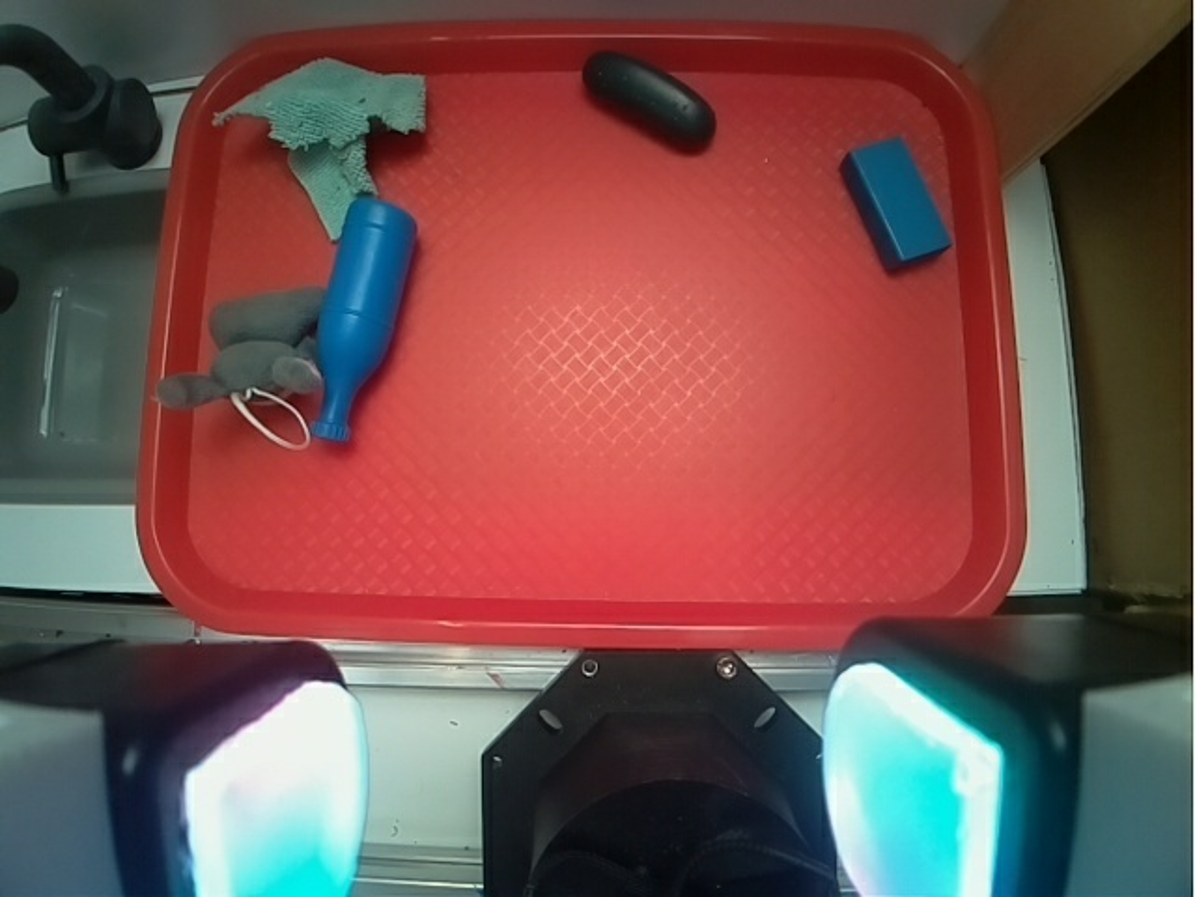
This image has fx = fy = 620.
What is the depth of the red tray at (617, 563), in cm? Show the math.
Real size ≈ 42.1 cm
Edges: (154, 329), (1013, 341)
Size in pixels = √((1013 - 154)² + (341 - 329)²) = 859 px
Depth = focal length × real size / size in pixels = 620 × 42.1 / 859 = 30.4 cm
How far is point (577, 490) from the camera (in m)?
0.298
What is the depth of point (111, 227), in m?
0.327
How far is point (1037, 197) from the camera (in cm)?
30.9
